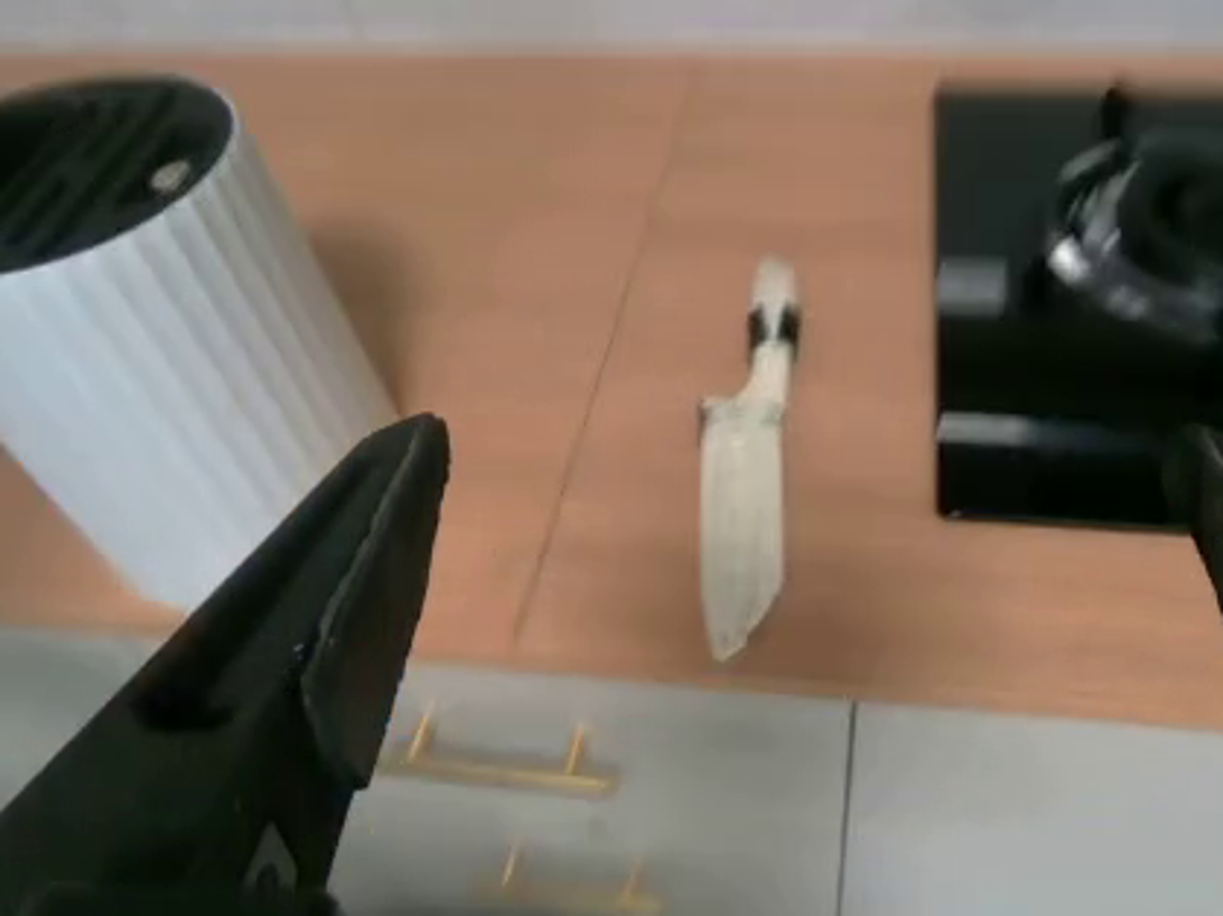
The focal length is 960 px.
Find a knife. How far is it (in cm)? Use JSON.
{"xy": [745, 488], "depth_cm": 49.0}
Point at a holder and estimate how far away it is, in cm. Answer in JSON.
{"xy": [106, 328], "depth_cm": 34.4}
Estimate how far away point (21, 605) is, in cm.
49.0
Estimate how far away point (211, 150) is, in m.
0.373
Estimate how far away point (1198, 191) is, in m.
0.592
